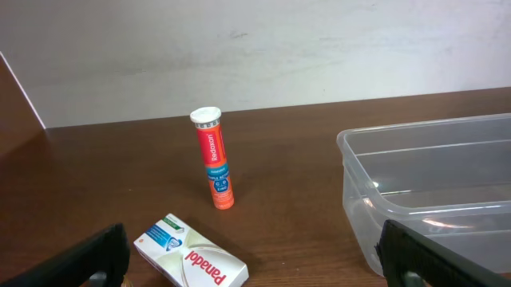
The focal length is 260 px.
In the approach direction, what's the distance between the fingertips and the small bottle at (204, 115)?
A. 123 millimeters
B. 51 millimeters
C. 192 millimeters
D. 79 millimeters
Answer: C
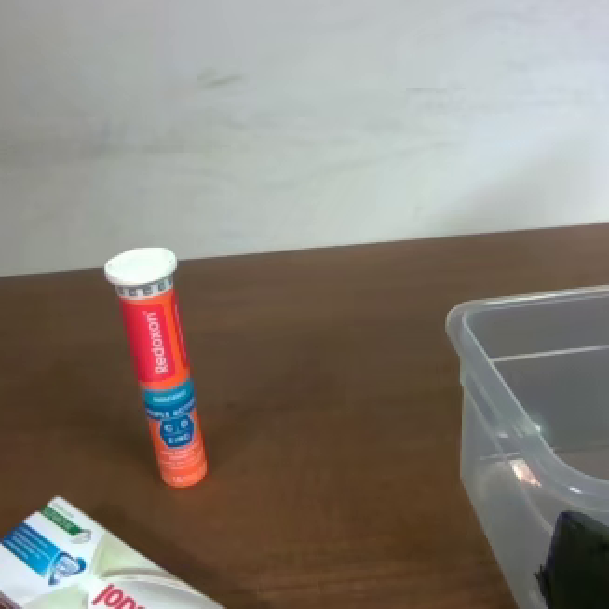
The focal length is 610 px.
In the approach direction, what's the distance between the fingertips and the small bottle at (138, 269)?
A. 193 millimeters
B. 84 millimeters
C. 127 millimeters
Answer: A
